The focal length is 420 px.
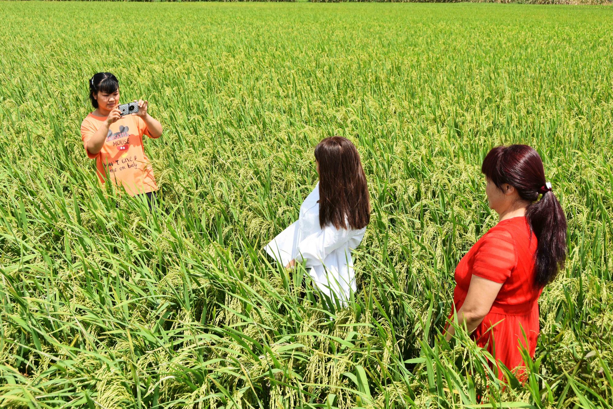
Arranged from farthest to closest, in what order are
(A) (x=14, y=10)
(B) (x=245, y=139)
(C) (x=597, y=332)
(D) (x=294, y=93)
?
(A) (x=14, y=10)
(D) (x=294, y=93)
(B) (x=245, y=139)
(C) (x=597, y=332)

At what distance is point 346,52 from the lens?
930 cm

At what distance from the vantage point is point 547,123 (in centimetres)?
400

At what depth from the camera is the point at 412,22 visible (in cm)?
1619

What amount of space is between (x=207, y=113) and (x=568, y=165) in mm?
3547

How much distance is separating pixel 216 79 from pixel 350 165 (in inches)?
208

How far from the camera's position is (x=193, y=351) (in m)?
1.64

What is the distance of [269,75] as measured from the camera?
668 centimetres

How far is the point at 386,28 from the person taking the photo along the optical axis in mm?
13805

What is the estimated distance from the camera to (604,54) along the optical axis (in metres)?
8.33

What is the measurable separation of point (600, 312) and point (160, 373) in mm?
1862

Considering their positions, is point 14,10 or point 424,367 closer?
point 424,367

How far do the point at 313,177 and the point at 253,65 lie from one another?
17.3 feet

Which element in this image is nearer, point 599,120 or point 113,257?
point 113,257

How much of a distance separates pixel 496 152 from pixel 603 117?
385 cm

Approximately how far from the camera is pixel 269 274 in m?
2.18

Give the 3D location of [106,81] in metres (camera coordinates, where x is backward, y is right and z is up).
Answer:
(-2.86, -1.36, 0.83)

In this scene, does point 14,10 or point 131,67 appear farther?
point 14,10

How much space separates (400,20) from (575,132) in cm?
1492

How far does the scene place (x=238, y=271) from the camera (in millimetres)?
2043

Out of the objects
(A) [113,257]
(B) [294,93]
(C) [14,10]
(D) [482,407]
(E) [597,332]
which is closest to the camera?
(D) [482,407]

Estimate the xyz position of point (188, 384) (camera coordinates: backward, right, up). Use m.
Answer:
(-1.54, -0.43, -0.66)

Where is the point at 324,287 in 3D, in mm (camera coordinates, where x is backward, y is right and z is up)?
(-2086, 89, -409)
